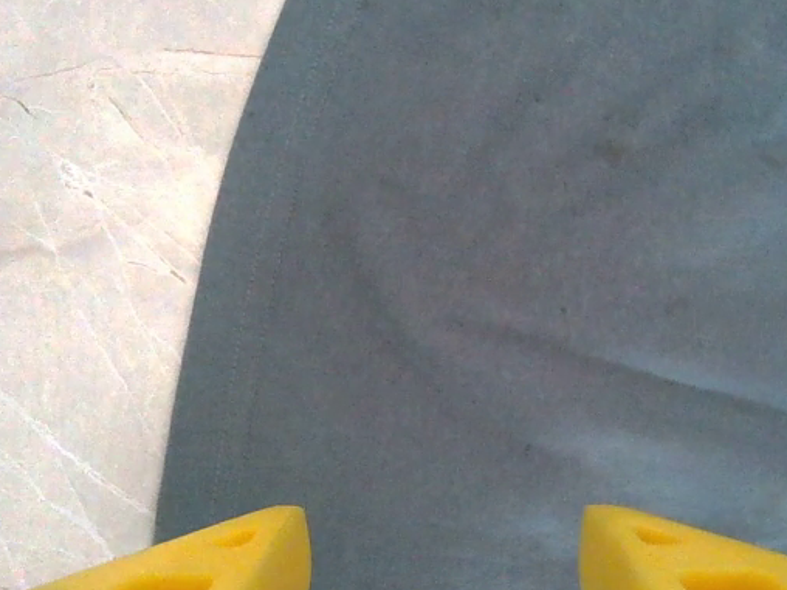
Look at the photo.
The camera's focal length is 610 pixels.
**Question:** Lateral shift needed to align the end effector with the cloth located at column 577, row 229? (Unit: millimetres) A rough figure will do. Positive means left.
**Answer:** -47

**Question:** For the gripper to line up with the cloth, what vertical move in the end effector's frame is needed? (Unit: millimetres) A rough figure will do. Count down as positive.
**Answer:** -6

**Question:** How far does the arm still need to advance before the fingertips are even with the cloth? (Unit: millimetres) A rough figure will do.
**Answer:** 130

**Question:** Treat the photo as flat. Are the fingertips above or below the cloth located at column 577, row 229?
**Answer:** below

